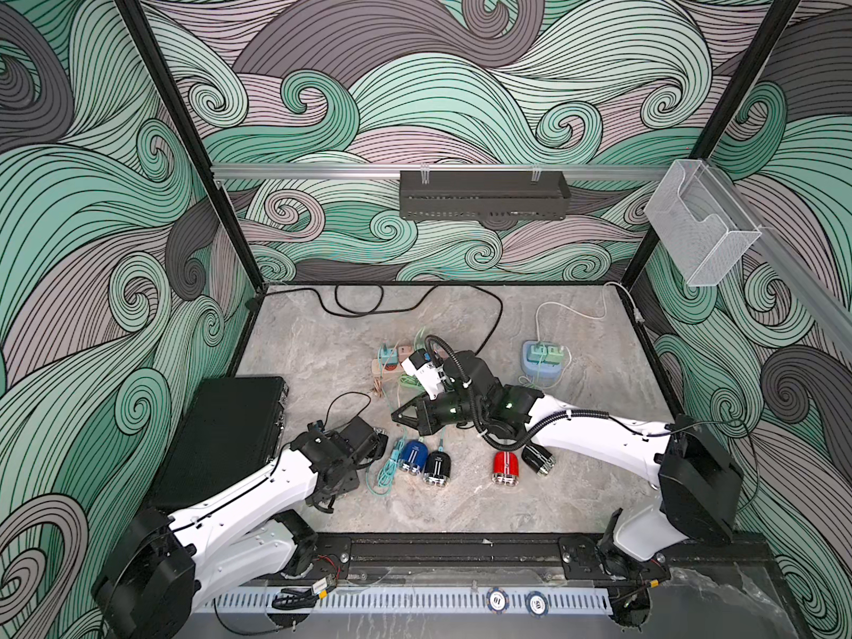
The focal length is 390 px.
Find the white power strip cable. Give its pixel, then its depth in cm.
(640, 317), 118.9 cm
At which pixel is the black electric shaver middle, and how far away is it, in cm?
(438, 468), 83.5 cm
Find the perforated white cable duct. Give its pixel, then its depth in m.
(465, 600), 0.713 m
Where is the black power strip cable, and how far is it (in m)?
(361, 300), 1.203 m
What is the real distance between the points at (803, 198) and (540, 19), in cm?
58.6
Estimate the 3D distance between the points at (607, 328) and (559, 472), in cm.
47.1
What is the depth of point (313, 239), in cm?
116.0
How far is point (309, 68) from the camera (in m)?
0.81
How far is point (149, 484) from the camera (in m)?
0.79
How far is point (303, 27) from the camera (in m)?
0.76
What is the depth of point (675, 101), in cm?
86.0
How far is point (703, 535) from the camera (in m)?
0.45
